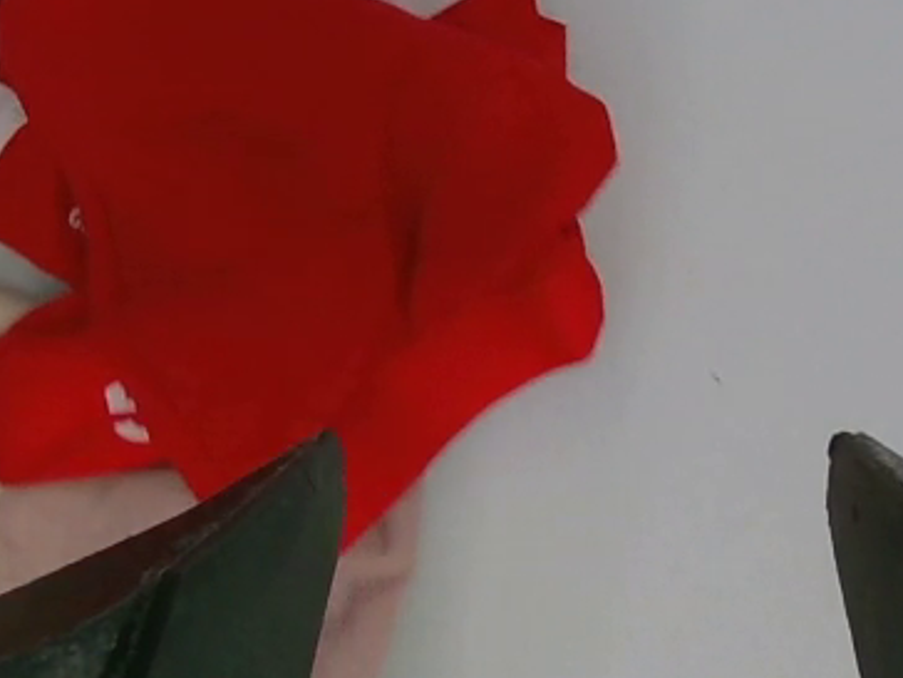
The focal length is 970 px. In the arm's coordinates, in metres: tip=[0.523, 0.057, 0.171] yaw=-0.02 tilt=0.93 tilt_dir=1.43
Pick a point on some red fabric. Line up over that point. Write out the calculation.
Red fabric: pixel (328, 187)
Where the gripper would land: (510, 421)
Gap right in the image ≈ -0.048 m
Gap up in the image ≈ 0.058 m
Image right, in the arm's axes = (cos(yaw), sin(yaw)) = (cos(-0.02), sin(-0.02)) = (1.000, -0.020)
Image up, in the arm's axes = (-sin(yaw), cos(yaw)) = (0.020, 1.000)
Move = gap right × image right + gap up × image up = -0.048 × (1.000, -0.020) + 0.058 × (0.020, 1.000) = (-0.047, 0.059) m
New position = tip + move = (0.523, 0.057) + (-0.047, 0.059) = (0.476, 0.116) m
Distance to move = √((-0.047)² + 0.059²) = 0.075 m
Lined up already (within 0.02 m)? 0.075 ≥ 0.02, so no
